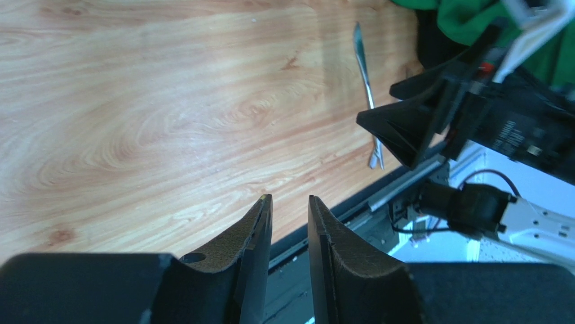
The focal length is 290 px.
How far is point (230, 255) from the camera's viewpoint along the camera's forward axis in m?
0.07

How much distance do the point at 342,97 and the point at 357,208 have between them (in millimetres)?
179

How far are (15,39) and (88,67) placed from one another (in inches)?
1.57

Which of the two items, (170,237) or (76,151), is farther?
(170,237)

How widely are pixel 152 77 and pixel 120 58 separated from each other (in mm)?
26

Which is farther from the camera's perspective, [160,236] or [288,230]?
[288,230]

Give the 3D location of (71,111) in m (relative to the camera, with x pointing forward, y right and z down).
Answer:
(0.213, -0.163, -0.039)

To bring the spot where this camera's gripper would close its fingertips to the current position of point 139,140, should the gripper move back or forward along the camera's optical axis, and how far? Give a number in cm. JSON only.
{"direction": "forward", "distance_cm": 9.6}

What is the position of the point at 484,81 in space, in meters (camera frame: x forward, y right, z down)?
(0.200, 0.134, -0.058)

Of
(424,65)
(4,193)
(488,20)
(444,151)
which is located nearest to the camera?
(4,193)

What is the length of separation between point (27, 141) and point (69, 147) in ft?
0.08

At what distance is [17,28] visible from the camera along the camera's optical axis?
187 millimetres

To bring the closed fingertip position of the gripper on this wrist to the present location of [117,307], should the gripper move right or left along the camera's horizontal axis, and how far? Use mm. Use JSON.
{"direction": "left", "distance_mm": 17}

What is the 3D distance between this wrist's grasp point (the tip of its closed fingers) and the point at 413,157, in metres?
0.16

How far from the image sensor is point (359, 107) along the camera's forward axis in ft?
1.33

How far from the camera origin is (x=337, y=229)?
3.85 inches

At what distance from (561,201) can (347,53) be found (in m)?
0.64

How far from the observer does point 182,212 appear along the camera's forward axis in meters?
0.28

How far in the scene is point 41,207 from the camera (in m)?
0.21

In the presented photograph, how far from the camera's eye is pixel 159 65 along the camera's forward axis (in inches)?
9.54

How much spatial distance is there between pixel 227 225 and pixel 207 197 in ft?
0.14

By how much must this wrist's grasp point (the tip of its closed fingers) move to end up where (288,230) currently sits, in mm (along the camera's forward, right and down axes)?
(227, -3, 65)

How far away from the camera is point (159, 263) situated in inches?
1.27

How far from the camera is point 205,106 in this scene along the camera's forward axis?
0.900 ft

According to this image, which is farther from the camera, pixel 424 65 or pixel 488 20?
pixel 424 65

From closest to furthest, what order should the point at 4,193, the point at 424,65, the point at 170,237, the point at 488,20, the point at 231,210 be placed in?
the point at 4,193 → the point at 170,237 → the point at 231,210 → the point at 488,20 → the point at 424,65

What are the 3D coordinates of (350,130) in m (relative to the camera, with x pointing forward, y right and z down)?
(0.407, 0.082, -0.048)
